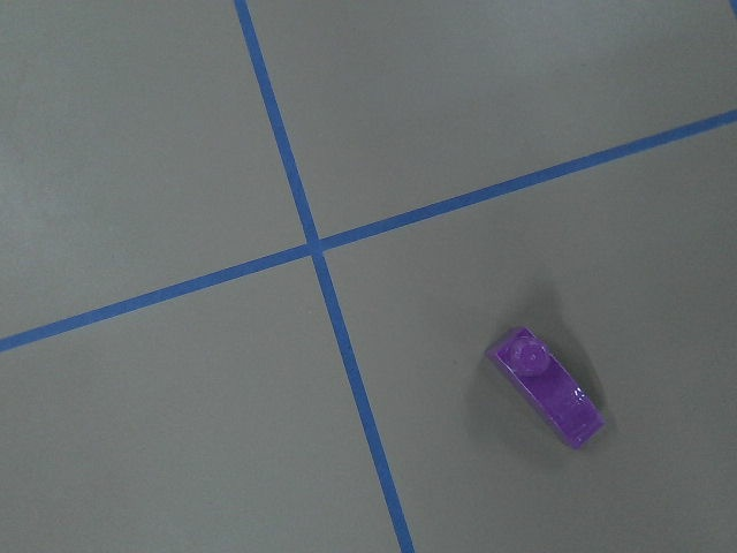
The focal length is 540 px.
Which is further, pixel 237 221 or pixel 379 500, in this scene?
pixel 237 221

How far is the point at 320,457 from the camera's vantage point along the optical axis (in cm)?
41.4

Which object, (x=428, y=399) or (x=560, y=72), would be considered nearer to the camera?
(x=428, y=399)

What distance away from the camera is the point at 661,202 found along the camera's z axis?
1.419 feet

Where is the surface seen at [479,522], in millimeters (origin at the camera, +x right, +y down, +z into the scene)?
(84, 185, 407)

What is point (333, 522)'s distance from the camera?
40.8cm

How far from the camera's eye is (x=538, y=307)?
16.73 inches

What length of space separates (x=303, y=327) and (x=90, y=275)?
0.585ft

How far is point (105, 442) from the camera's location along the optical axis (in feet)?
1.371

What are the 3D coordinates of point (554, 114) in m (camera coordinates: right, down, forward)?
(0.153, -0.136, 0.442)

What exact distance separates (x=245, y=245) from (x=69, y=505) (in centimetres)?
24.2

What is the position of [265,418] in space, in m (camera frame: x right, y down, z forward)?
(-0.081, 0.108, 0.418)

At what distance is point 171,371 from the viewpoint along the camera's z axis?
423mm

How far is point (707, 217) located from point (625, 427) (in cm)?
18.2

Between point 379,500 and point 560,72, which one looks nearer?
point 379,500

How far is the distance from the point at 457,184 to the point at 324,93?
0.135 m

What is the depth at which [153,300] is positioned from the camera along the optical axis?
1.411ft

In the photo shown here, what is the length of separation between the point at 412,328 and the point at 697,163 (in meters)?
0.269

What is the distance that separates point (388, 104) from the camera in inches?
17.55

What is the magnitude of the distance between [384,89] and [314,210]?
117mm

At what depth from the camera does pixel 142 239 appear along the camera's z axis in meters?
0.436
